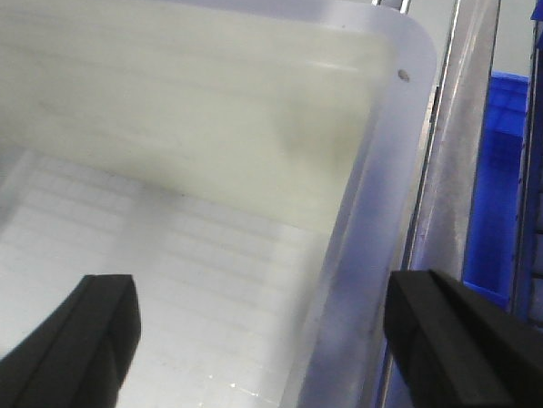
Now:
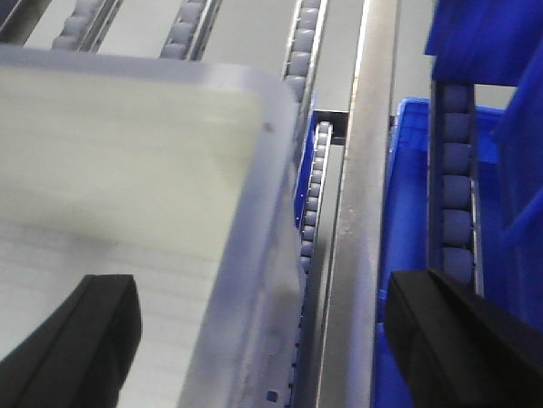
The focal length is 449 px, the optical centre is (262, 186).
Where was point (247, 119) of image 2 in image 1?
[371, 67]
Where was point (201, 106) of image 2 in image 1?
[319, 47]
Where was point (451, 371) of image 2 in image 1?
on the gripper
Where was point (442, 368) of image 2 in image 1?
on the gripper
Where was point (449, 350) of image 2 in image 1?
on the gripper
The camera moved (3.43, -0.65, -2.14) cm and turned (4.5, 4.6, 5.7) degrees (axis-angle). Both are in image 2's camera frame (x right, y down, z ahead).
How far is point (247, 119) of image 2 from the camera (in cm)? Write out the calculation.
Match in image 1: (371, 67)
Lens distortion: small
Corrected for the turn = (371, 67) rotated by (-4.5, -4.6, -5.7) degrees = (322, 97)
Parallax in x = 322 − 247 = 75 px
Pixels from centre = 322 − 262 = 60 px
Depth = (focal length × move right − pixels from centre × move ahead) / parallax = (449 × 3.43 − 60 × (-2.14)) / 75 = (1540.07 − (-128.4)) / 75 = 1668.47 / 75 = 22.2 cm
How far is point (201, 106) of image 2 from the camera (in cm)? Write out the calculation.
Match in image 1: (319, 47)
Lens distortion: small
Corrected for the turn = (319, 47) rotated by (-4.5, -4.6, -5.7) degrees = (270, 82)
Parallax in x = 270 − 201 = 69 px
Pixels from centre = 270 − 262 = 8 px
Depth = (focal length × move right − pixels from centre × move ahead) / parallax = (449 × 3.43 − 8 × (-2.14)) / 69 = (1540.07 − (-17.12)) / 69 = 1557.19 / 69 = 22.6 cm
